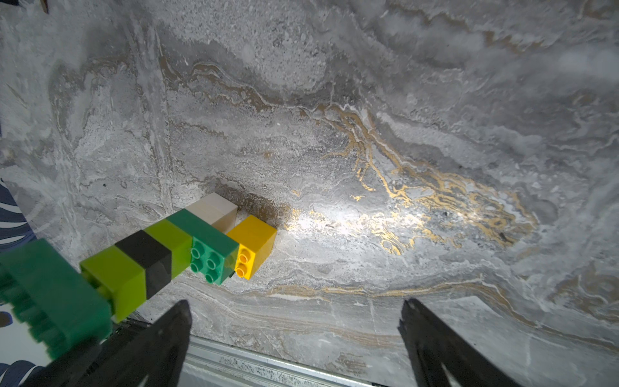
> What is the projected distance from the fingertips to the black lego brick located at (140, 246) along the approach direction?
56 mm
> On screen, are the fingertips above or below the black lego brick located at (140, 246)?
Below
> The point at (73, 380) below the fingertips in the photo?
Yes
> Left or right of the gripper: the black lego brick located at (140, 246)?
Left
